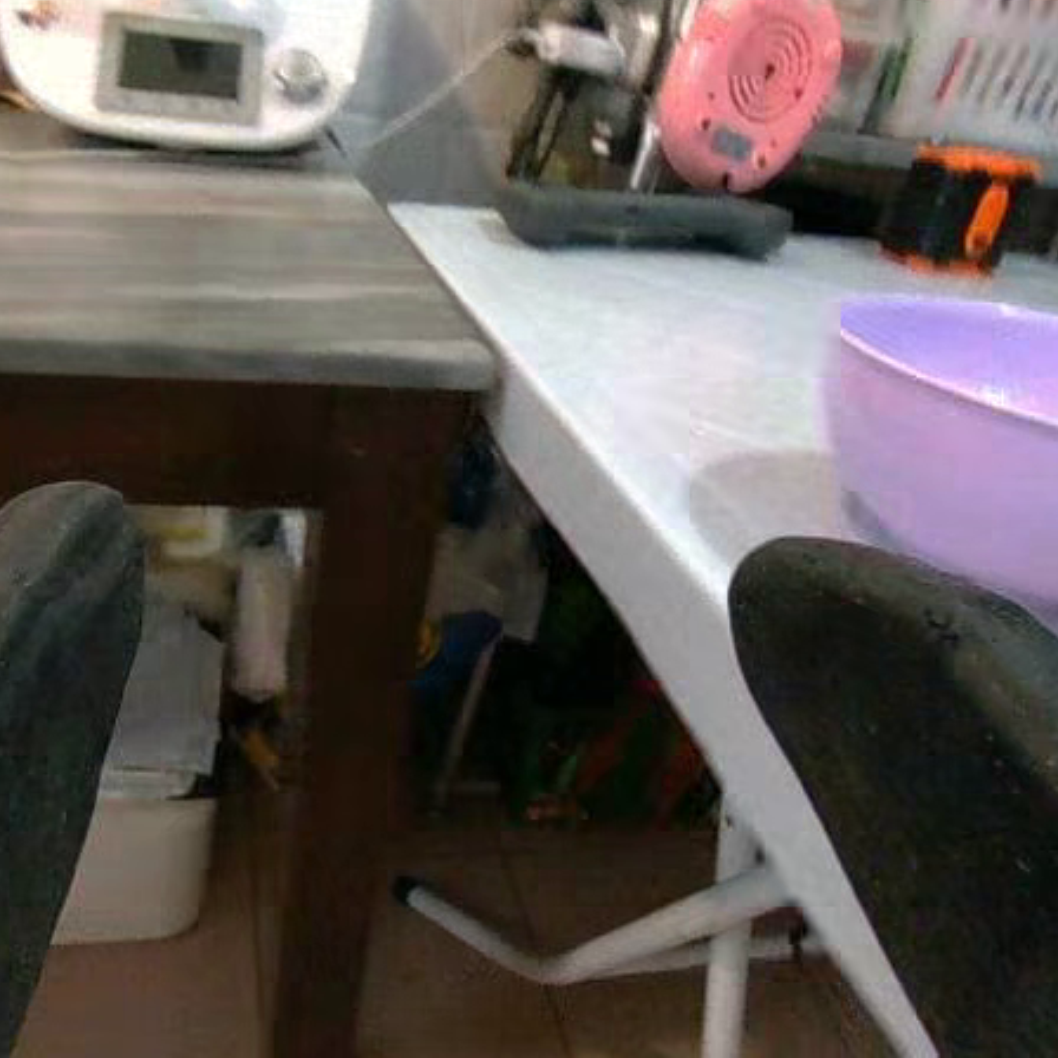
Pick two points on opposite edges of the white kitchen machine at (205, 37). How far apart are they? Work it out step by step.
Actual size: about 26.8 cm
Opposite edges: (1, 37), (364, 37)
Apparent size = 364 - 1 = 363 px
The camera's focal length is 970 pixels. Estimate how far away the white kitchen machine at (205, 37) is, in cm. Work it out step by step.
Depth = focal length * actual size / apparent size = 970 * 26.8 / 363 = 71.6 cm
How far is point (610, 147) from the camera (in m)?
0.767
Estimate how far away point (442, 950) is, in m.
0.959
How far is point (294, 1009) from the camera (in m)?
0.689
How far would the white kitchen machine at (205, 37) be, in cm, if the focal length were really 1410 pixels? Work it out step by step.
Depth = focal length * actual size / apparent size = 1410 * 26.8 / 363 = 104.1 cm
